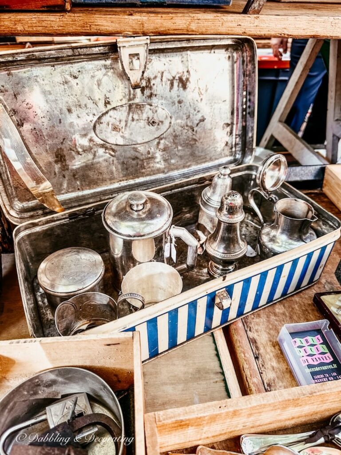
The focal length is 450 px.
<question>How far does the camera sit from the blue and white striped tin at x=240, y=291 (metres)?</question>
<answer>It's 0.637 m away.</answer>
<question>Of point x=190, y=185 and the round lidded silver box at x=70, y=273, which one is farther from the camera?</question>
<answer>Point x=190, y=185 is deeper.</answer>
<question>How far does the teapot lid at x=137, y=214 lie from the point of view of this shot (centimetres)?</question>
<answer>Close to 63.1 cm.</answer>
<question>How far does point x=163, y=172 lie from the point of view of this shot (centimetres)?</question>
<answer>Close to 78.3 cm.</answer>
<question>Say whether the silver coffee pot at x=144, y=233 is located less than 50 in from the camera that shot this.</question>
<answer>Yes.</answer>
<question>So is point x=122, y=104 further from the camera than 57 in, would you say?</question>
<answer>No.</answer>
